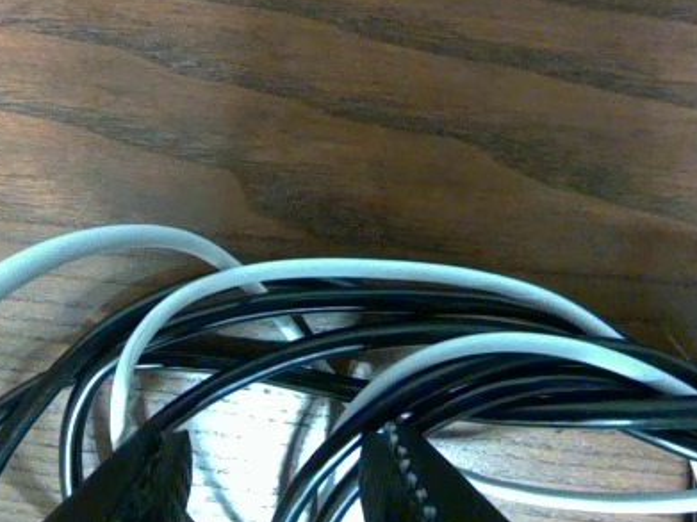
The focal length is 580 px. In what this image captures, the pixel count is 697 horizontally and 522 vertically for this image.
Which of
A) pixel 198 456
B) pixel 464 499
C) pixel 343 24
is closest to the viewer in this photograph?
pixel 464 499

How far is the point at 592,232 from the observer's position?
0.11 meters

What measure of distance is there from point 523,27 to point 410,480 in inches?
2.86

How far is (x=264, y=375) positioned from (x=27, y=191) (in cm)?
5.7

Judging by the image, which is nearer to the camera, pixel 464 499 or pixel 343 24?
pixel 464 499

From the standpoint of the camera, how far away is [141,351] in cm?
10.2

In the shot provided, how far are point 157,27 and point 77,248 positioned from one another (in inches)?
1.69

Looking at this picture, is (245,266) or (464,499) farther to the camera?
(245,266)

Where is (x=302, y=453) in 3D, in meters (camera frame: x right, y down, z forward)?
(-0.010, 0.039, 0.118)

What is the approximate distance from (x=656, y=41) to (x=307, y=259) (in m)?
0.07

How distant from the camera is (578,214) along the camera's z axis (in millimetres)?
106

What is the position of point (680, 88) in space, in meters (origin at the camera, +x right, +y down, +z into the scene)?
(0.054, -0.028, 0.101)

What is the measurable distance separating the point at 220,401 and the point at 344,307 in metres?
0.03

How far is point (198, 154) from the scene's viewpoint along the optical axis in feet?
0.33

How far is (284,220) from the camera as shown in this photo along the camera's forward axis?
10.5cm

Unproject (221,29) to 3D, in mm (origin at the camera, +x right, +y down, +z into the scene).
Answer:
(-22, -40, 97)

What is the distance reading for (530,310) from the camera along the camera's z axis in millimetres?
104

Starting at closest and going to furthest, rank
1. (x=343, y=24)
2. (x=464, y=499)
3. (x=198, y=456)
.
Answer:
(x=464, y=499) < (x=343, y=24) < (x=198, y=456)

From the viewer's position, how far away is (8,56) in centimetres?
9.7

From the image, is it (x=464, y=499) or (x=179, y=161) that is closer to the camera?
(x=464, y=499)

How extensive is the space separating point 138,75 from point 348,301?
5.5 cm

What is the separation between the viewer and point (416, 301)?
0.10 metres

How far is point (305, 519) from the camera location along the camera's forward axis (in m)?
0.11
